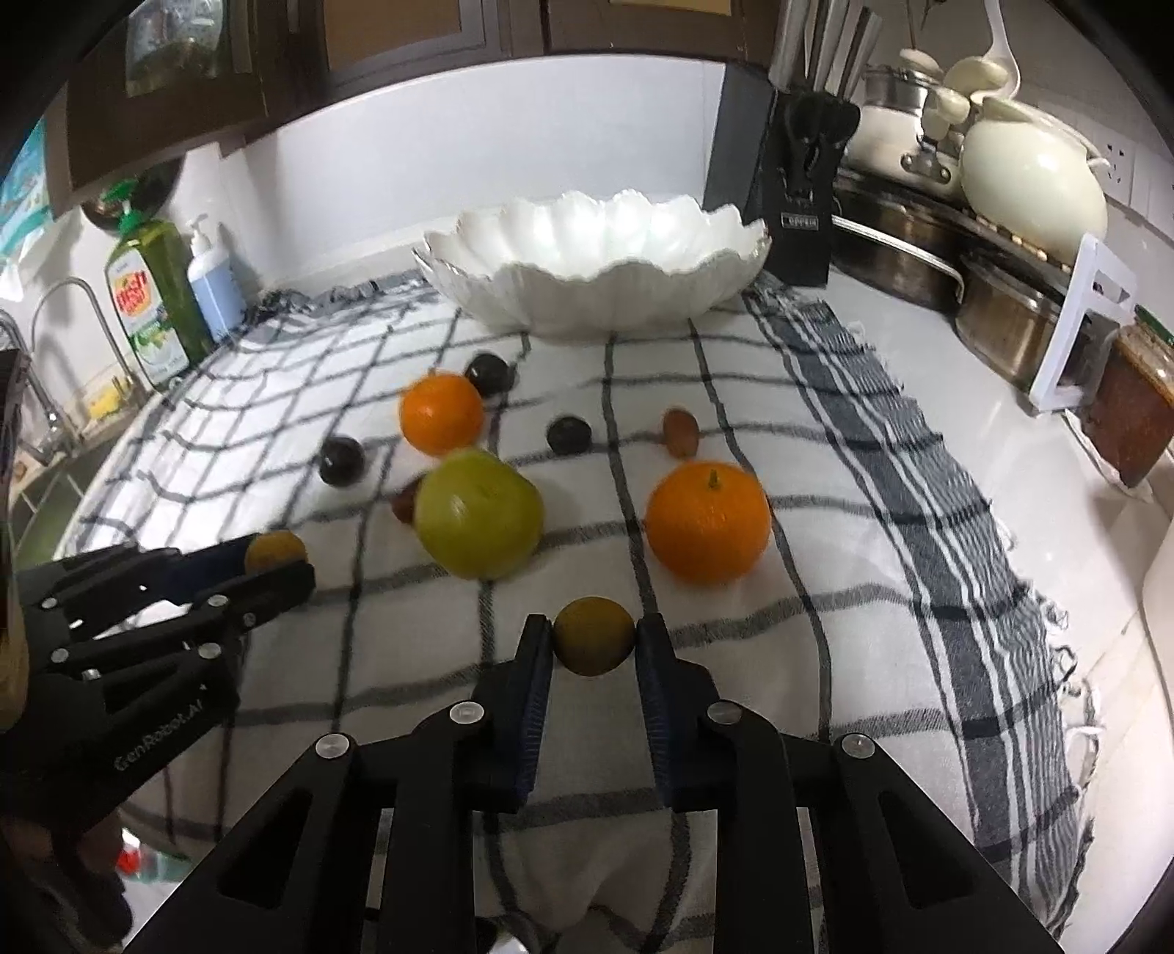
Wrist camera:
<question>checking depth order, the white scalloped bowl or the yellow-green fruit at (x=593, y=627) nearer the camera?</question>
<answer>the yellow-green fruit</answer>
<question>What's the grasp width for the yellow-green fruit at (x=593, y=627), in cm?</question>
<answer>about 2.2 cm</answer>
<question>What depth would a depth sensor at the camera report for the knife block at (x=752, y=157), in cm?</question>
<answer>about 29.5 cm</answer>
